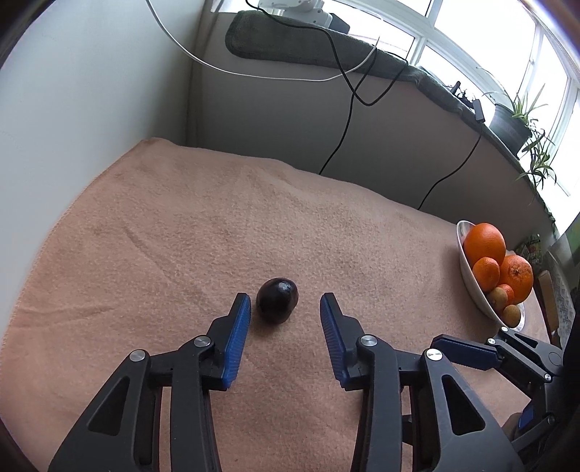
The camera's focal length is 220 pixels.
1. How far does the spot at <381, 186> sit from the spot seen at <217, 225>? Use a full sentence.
The segment joining the spot seen at <217, 225> and the spot at <381, 186> has a length of 0.357m.
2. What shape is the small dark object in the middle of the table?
It is roundish, like a small ball or egg.
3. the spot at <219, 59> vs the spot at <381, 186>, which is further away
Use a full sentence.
Looking at the spot at <219, 59> and the spot at <381, 186>, the one further back is the spot at <381, 186>.
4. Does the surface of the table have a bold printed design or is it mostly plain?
It is mostly plain, with only a faint, fine grain.
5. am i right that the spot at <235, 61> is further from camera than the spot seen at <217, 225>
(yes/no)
yes
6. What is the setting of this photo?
It is an indoor scene with a light brown table beside a wall and windows.
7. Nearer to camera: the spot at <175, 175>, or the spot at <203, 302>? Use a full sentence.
Between the spot at <203, 302> and the spot at <175, 175>, the nearer to the camera turns out to be the spot at <203, 302>.
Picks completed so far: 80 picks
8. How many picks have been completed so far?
80 picks
